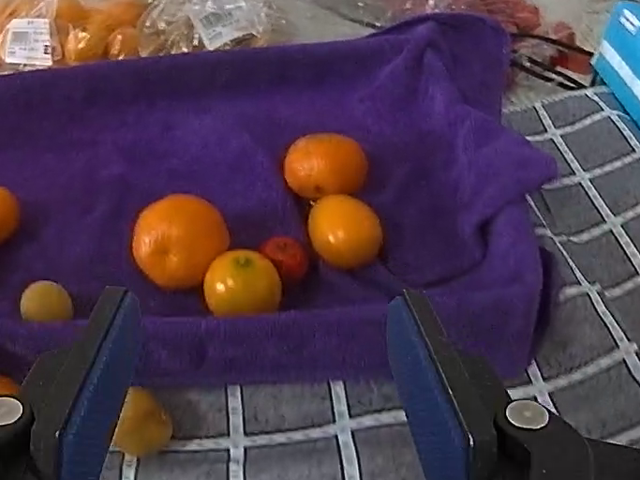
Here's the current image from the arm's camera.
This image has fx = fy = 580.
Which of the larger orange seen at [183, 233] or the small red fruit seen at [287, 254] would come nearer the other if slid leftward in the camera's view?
the small red fruit
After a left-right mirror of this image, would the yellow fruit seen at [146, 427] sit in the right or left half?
right
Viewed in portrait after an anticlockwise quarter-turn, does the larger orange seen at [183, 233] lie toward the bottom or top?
bottom
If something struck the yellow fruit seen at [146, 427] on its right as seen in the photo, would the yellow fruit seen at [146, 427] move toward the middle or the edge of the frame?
the edge
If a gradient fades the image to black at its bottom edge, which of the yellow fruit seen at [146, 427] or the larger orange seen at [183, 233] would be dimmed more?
the yellow fruit
